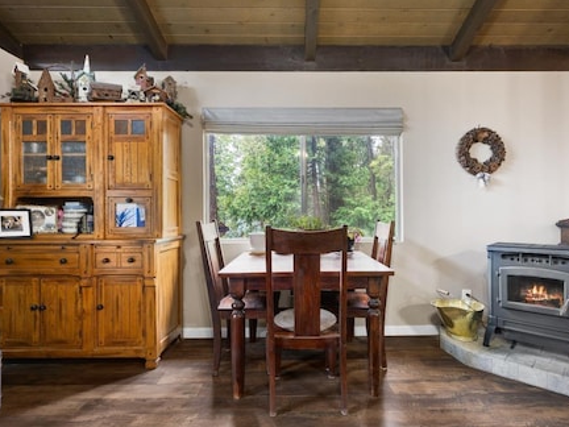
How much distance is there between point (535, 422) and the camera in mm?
1797

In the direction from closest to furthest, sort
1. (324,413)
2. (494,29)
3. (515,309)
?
1. (324,413)
2. (515,309)
3. (494,29)

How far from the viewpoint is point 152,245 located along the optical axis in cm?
263

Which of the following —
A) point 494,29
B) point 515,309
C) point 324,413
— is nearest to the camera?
point 324,413

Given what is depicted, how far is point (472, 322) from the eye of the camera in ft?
8.79

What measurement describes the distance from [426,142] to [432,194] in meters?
0.49

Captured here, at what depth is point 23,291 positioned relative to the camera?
2634mm

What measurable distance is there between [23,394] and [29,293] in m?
0.69

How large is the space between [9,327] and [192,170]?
1799 millimetres

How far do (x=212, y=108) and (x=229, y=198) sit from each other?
844 mm

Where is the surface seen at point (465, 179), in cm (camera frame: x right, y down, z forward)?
(172, -32, 317)

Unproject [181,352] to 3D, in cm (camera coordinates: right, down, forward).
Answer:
(-84, 114, 291)

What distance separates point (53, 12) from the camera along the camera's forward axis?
9.87 feet

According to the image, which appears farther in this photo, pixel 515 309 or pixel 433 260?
pixel 433 260

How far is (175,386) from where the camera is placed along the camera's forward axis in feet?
7.62

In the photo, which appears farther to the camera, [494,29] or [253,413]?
[494,29]

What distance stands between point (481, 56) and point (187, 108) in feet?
9.20

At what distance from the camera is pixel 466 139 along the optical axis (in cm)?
312

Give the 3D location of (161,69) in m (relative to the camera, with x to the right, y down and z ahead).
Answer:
(-1.12, -1.33, 3.26)

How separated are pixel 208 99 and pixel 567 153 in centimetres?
342

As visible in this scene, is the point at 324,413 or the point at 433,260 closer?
the point at 324,413

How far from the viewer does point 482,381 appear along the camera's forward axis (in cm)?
225

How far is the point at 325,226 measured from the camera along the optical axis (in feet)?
10.4
